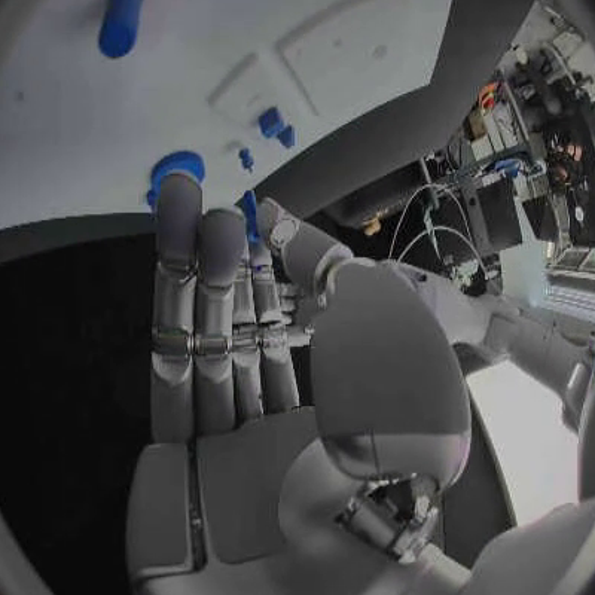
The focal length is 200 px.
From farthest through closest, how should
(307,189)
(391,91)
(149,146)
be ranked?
(307,189)
(391,91)
(149,146)

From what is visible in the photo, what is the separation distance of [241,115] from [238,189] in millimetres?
153

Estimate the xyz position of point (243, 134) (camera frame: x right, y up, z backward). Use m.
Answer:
(-0.059, 0.141, -0.186)

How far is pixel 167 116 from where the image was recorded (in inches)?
4.66

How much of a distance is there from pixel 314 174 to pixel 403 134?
20.3 cm

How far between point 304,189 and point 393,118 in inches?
9.63

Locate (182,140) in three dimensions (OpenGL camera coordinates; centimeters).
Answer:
(-11.1, 12.0, -15.1)

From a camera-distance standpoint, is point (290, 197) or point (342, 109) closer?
point (342, 109)

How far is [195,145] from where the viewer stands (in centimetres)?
16.7

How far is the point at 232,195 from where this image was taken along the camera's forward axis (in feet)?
1.030

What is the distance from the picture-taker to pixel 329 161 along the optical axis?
0.357 m

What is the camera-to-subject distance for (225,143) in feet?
0.612

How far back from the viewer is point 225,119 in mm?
156

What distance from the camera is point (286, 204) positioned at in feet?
1.624

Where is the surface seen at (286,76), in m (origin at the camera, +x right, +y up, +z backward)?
(-0.010, 0.155, -0.135)

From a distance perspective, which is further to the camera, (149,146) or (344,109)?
(344,109)

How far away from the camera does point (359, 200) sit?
3.998ft

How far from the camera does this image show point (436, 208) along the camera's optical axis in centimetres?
92.5

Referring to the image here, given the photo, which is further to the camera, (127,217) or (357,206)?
(357,206)

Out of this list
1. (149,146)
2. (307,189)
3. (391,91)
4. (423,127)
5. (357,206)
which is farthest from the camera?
(357,206)

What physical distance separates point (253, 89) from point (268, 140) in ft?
0.256

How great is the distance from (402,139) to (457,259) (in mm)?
983

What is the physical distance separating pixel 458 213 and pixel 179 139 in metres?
1.292
